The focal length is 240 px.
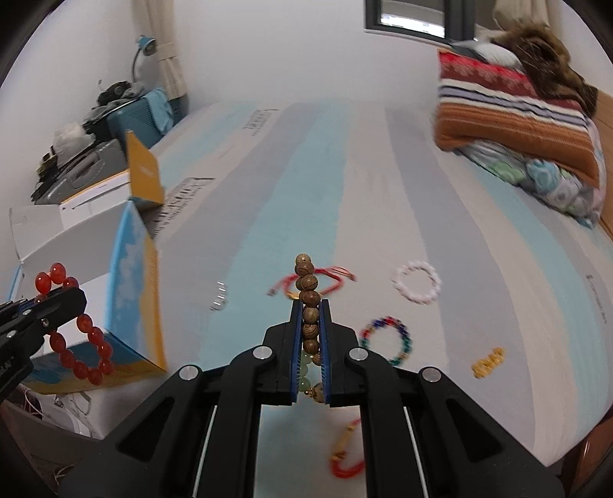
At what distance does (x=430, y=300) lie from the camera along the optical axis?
28.9 centimetres

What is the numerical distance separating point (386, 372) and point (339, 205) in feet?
1.339

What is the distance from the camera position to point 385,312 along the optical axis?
28.2cm

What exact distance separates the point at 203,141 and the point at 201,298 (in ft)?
2.350

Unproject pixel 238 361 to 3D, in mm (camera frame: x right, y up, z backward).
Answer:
(-25, -38, -71)

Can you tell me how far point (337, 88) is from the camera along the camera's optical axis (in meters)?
0.930

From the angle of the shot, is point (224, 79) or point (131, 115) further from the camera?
point (224, 79)

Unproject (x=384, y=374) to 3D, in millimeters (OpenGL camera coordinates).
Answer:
(23, -40, -66)

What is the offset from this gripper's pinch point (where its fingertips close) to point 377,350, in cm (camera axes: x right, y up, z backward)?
(7.3, -7.8, -11.7)

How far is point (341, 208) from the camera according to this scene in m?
0.444

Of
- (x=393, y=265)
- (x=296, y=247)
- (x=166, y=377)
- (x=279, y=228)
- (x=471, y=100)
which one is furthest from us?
(x=471, y=100)

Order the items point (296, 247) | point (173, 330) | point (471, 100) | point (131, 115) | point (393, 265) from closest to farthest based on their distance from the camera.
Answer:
point (173, 330), point (393, 265), point (296, 247), point (471, 100), point (131, 115)

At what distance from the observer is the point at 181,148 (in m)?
0.730

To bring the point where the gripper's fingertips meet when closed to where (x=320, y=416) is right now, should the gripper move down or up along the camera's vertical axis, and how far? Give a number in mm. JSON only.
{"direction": "down", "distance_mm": 135}

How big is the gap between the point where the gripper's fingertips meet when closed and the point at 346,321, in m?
0.158

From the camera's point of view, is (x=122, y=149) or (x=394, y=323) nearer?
(x=394, y=323)

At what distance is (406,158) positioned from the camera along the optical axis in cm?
62.9

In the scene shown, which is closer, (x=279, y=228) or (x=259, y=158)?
(x=279, y=228)

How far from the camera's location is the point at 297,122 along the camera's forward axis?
828 millimetres

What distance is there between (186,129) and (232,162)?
502 millimetres

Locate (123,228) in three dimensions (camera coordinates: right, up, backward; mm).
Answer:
(-248, 28, -234)

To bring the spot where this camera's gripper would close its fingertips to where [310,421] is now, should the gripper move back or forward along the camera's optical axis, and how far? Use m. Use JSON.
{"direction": "forward", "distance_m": 0.067}

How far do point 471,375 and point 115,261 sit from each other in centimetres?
43.8

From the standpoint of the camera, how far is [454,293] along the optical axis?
296 millimetres

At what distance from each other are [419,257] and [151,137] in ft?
3.994

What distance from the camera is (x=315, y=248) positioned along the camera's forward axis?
367 millimetres

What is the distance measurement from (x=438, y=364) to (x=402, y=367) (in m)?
0.047
